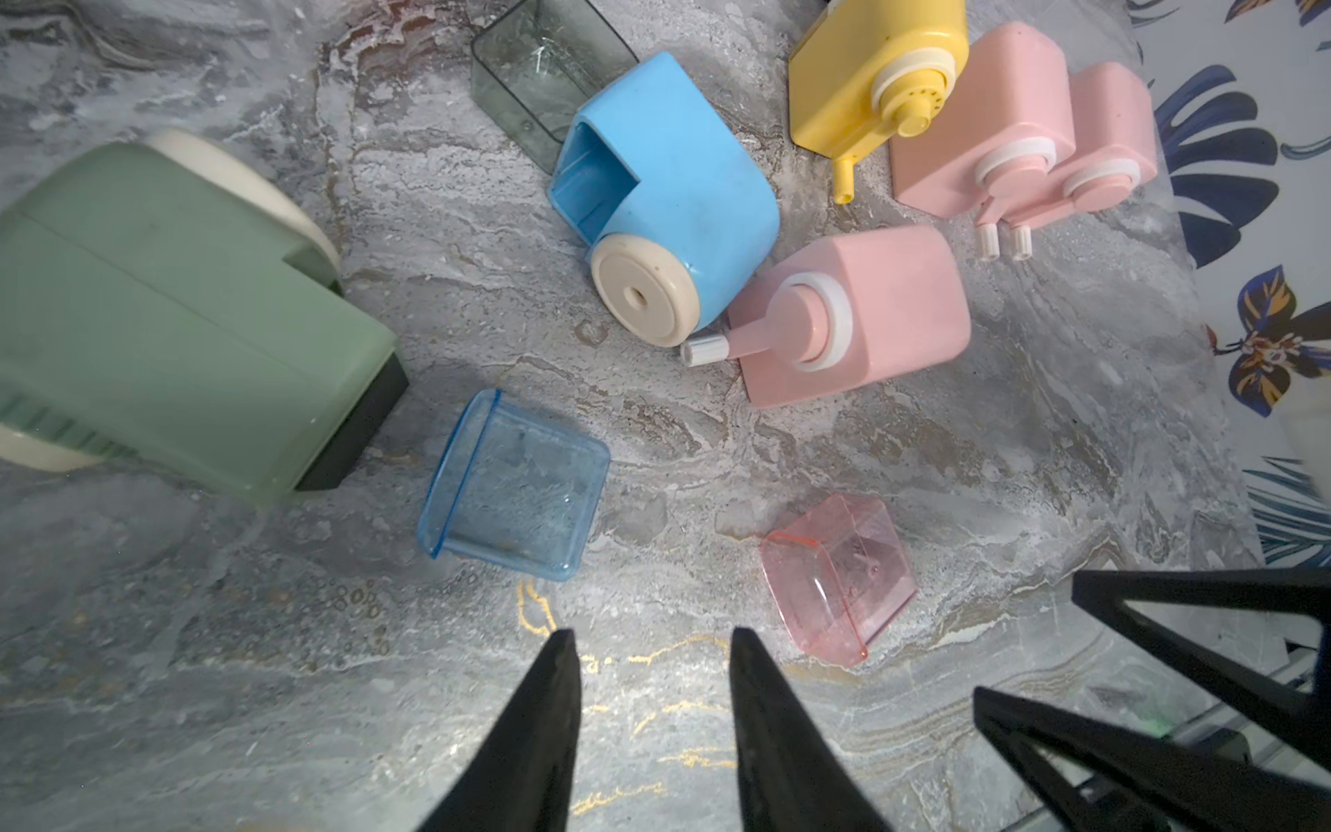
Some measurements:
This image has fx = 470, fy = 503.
gripper opening for the pink sharpener = 5.2 cm
point-to-point distance the pink sharpener at pixel (864,317)–the table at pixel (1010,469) = 22.4 cm
far object the pink sharpener vs the table = the table
approx. length of the pink sharpener = 11.1 cm
